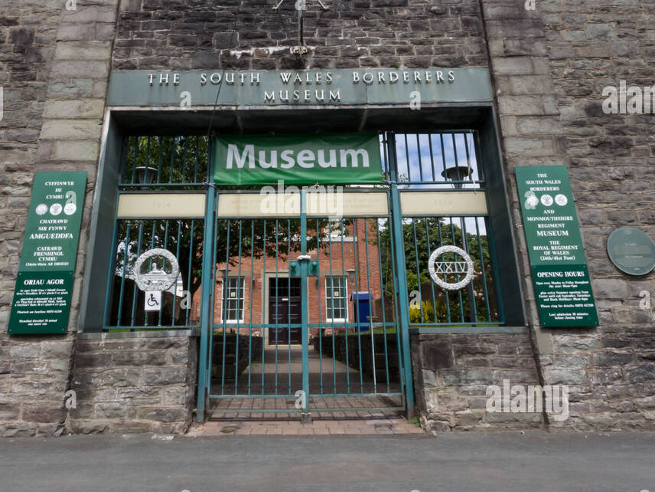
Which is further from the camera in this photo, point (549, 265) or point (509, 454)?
point (549, 265)

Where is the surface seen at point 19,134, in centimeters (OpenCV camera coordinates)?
(-438, -158, 585)

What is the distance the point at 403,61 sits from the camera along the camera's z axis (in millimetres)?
6630

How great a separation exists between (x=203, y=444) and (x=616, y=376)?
16.3 ft

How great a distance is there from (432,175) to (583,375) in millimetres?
3251

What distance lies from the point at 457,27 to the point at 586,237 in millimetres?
3664

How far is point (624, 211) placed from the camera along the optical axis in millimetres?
6178

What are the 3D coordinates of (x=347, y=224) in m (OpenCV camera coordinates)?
(0.31, -0.36, 7.38)

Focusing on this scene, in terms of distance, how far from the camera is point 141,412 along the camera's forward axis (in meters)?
5.11

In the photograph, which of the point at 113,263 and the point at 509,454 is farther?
the point at 113,263

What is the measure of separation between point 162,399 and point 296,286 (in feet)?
15.0

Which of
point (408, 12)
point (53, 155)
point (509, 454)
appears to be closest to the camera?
point (509, 454)

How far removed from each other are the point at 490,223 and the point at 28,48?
741cm

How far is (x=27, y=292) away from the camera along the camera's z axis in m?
5.23

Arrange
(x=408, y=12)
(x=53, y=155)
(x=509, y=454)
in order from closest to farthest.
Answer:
(x=509, y=454), (x=53, y=155), (x=408, y=12)

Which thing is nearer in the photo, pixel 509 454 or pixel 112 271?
pixel 509 454

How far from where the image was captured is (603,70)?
22.1ft

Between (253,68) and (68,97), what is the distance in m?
2.71

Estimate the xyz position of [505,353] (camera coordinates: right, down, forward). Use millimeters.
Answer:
(2186, 1326, 5554)

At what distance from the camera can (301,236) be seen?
244 inches

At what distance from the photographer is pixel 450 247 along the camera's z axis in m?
6.37

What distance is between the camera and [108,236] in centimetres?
599

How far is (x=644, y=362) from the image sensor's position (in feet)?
18.4
